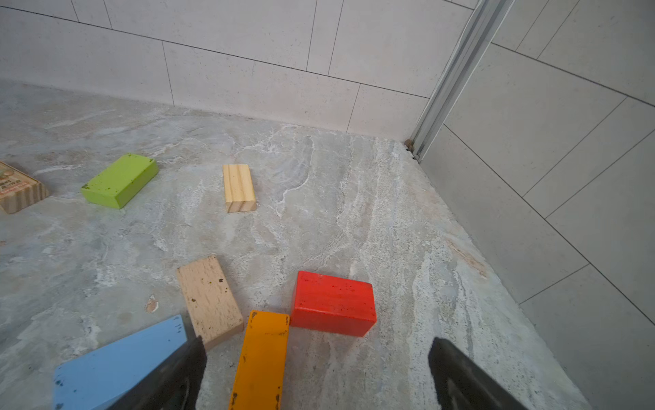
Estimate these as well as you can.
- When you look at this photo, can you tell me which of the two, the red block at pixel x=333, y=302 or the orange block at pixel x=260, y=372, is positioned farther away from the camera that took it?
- the red block
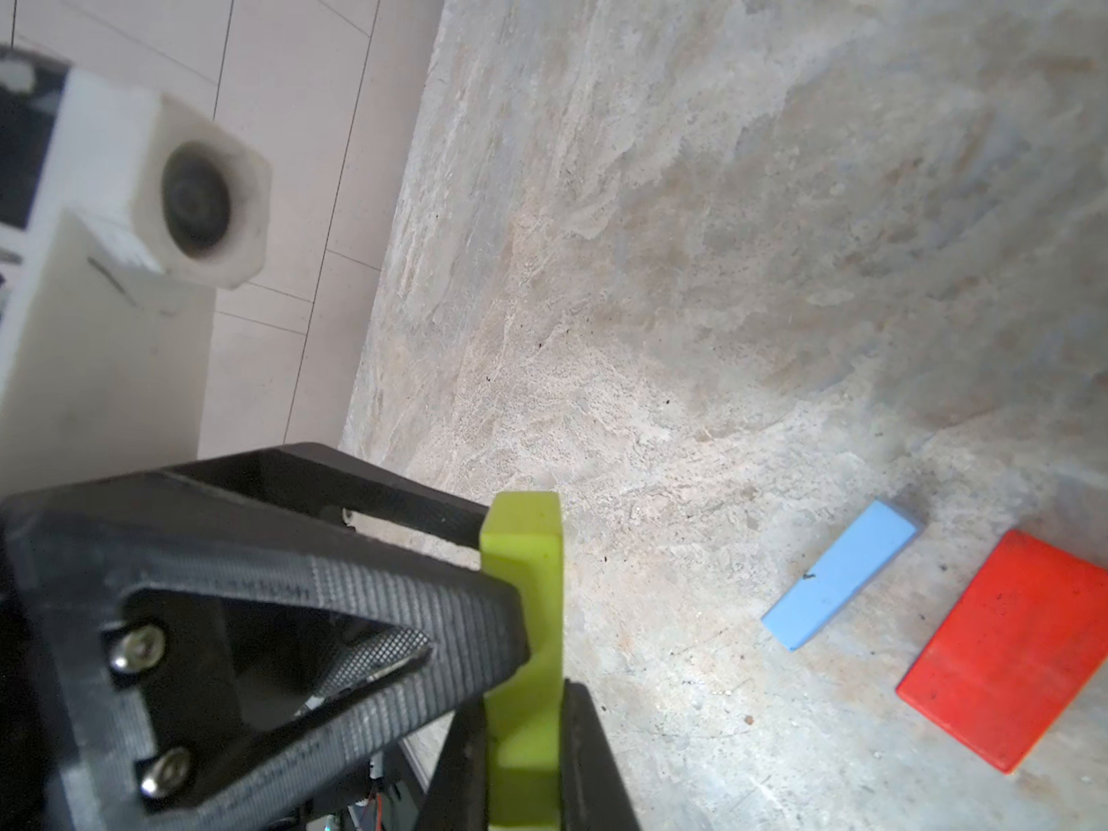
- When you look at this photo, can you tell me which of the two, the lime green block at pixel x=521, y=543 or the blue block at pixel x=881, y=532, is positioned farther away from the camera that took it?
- the blue block
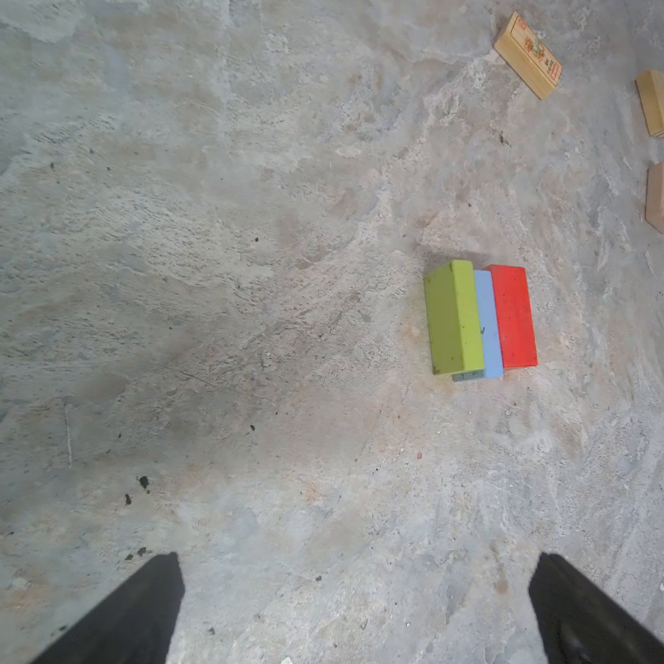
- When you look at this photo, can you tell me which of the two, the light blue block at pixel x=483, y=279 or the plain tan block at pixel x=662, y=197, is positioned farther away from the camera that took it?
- the plain tan block
